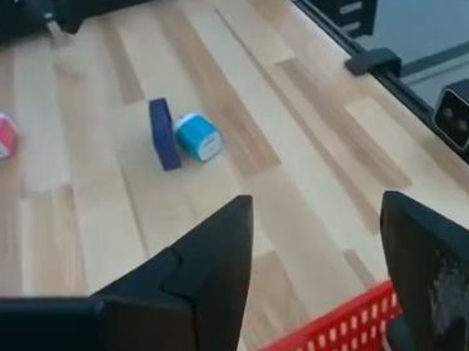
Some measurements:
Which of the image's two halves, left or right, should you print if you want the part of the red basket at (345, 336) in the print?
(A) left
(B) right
(B)
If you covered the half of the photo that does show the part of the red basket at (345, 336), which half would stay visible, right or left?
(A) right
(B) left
(B)
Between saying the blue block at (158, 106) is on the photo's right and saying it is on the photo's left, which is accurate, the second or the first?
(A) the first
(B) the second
(B)
